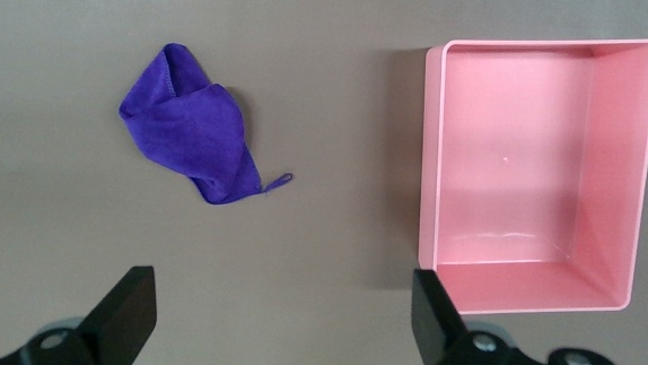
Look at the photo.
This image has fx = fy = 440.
To line the gripper up with the purple cloth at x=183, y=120, it needs to move 5.9 inches to the left.
Aiming the end effector at the purple cloth requires, in the camera image, a move up.
Along the tool axis, the purple cloth sits beyond the tool tip by 14.6 inches.
